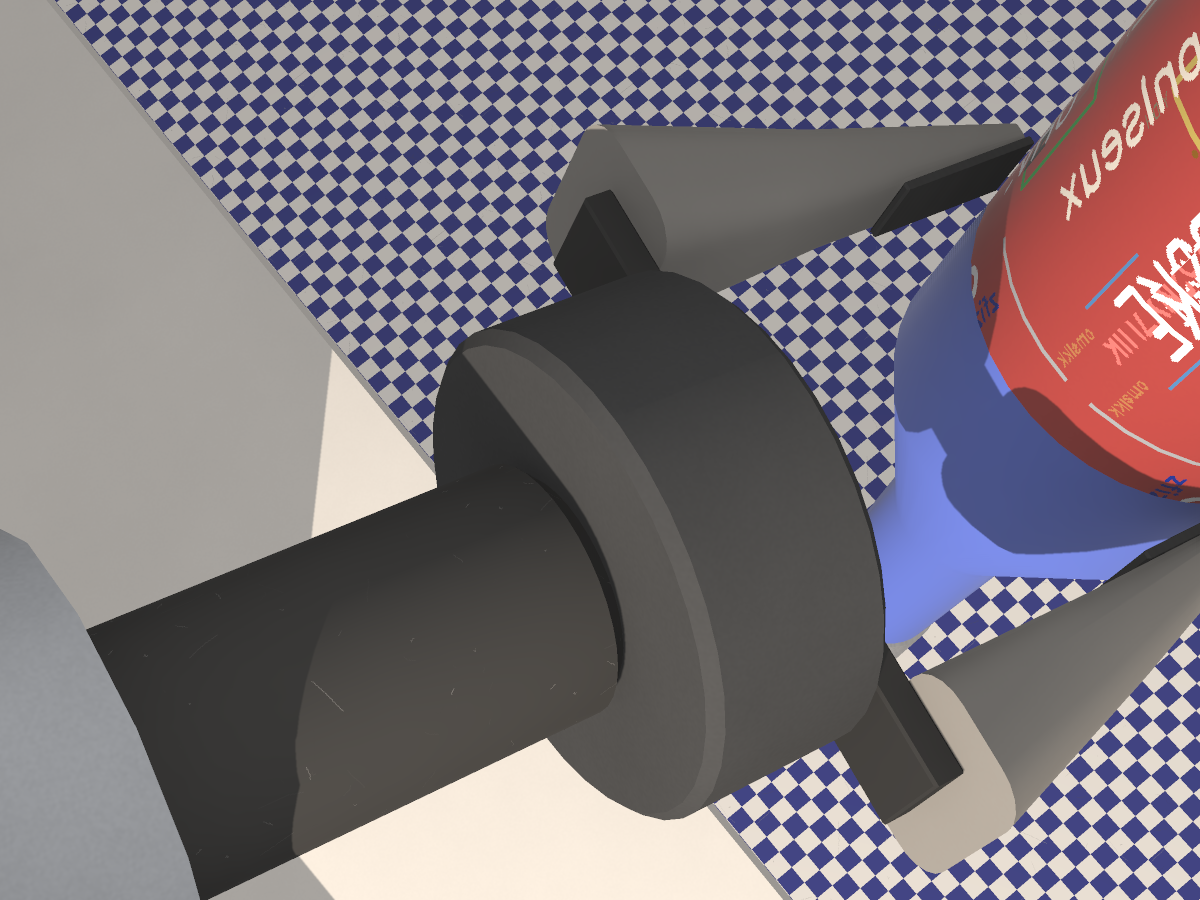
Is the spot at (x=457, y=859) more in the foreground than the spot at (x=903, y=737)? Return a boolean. false
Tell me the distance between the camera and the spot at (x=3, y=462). 633 millimeters
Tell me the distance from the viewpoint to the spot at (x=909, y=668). 1367 millimeters
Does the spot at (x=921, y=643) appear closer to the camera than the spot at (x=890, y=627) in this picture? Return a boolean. false
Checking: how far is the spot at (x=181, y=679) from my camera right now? 282 millimeters
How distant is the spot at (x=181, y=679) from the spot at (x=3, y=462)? 373 millimeters
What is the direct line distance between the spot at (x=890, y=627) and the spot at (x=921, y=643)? 902 millimeters
